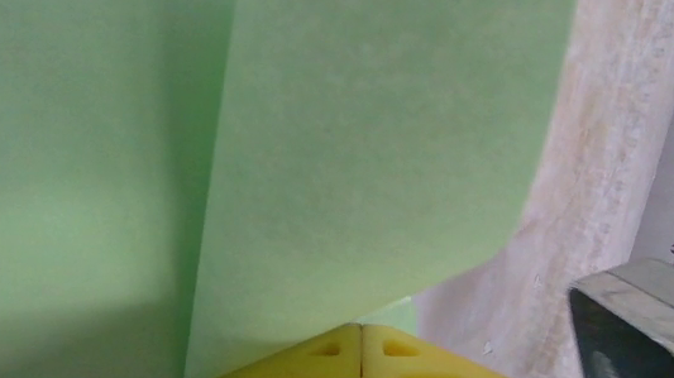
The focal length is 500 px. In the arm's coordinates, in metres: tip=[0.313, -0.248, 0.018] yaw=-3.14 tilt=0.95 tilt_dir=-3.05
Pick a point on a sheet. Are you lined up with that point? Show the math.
Sheet: pixel (76, 178)
Where the gripper would land if lowered vertically: (338, 338)
Error right in the picture ~ -0.040 m
Error up in the picture ~ 0.047 m
Picture right, in the arm's axes = (cos(yaw), sin(yaw)) = (cos(-3.14), sin(-3.14)) = (-1.000, -0.002)
Picture up, in the arm's axes = (-sin(yaw), cos(yaw)) = (0.002, -1.000)
Move = error right * picture right + error up * picture up = -0.040 * (-1.000, -0.002) + 0.047 * (0.002, -1.000) = (0.040, -0.047) m
Target = tip + move = (0.313, -0.248) + (0.040, -0.047) = (0.353, -0.295) m
Length of the move = sqrt(0.040**2 + (-0.047)**2) = 0.062 m
Lined up (within 0.02 m)? 0.062 >= 0.02, so no
